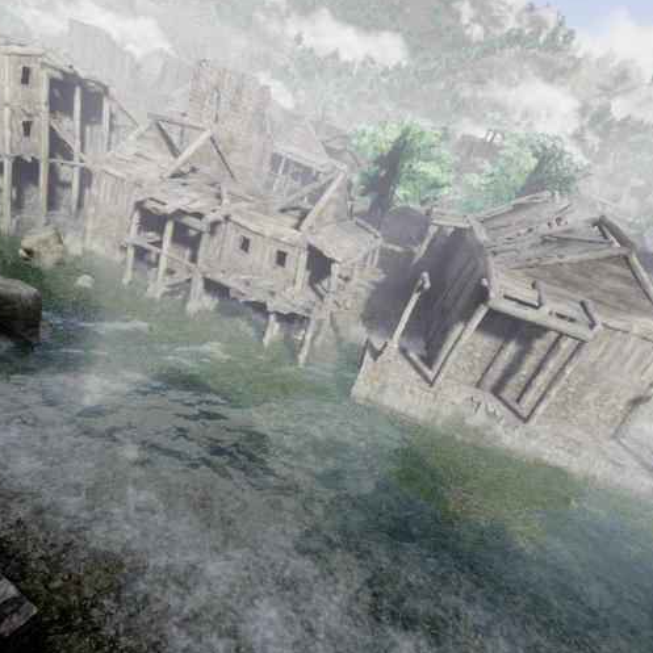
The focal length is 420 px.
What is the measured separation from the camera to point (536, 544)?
1489cm

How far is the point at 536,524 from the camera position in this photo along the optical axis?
15887 mm

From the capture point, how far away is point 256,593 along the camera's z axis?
31.8 ft

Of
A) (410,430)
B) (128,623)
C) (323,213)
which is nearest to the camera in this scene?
(128,623)

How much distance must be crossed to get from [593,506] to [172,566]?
17310mm

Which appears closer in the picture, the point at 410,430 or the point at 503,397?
the point at 410,430

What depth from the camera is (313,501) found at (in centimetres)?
1335

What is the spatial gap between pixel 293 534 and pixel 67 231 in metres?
25.7

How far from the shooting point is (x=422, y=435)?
751 inches

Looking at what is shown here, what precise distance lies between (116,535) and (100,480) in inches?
83.2

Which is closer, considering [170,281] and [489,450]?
[489,450]

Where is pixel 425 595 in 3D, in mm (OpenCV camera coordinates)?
(2724, 7519, 11331)

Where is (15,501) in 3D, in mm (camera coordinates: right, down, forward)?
(-7729, 4334, 9516)

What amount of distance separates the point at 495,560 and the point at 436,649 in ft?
15.0

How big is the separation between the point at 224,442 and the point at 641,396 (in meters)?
20.0

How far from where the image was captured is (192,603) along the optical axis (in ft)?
28.9

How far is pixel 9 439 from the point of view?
11495 millimetres

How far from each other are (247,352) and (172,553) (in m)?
12.2

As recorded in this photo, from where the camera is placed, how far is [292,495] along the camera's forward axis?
1324cm

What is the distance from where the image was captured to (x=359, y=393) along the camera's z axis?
20518mm

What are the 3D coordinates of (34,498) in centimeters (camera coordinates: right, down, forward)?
(-744, 439, 982)

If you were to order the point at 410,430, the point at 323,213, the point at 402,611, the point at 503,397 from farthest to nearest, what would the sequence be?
the point at 323,213, the point at 503,397, the point at 410,430, the point at 402,611
